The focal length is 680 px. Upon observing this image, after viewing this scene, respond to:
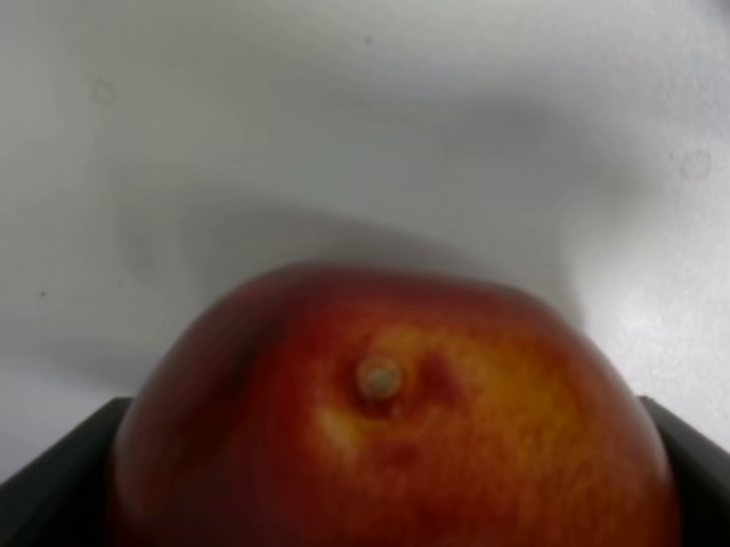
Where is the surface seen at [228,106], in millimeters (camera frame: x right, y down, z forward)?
(-24, -30, 122)

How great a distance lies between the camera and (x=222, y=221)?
5.10 inches

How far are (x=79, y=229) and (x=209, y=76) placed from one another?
0.130ft

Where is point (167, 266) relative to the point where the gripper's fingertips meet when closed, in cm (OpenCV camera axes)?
(-4.3, -3.3, 1.4)

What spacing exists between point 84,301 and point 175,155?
0.037m

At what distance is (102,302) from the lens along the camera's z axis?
0.453 feet

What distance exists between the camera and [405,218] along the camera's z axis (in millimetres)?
126

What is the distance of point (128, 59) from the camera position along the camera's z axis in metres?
0.121

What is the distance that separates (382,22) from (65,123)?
6.0 cm

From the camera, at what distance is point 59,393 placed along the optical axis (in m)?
0.147

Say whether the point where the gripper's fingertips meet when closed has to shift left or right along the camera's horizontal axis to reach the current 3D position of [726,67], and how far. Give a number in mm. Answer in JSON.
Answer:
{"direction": "right", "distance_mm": 54}

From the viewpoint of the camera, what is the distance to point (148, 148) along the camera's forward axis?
126mm

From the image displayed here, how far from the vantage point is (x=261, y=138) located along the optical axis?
4.87 inches

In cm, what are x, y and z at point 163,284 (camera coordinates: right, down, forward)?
(-3.9, 0.1, 13.5)

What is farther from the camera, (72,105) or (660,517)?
(72,105)

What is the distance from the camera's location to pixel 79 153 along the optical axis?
0.419 feet

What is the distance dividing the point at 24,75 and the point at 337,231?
6.2 cm

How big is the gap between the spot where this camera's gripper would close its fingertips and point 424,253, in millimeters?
37

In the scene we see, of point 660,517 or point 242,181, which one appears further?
point 242,181

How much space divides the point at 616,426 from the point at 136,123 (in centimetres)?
9.4

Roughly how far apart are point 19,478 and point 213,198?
2.29 inches

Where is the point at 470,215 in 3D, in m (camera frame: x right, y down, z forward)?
(0.020, -0.011, 0.125)

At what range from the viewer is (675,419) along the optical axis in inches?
4.20

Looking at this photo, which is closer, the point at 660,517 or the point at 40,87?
the point at 660,517
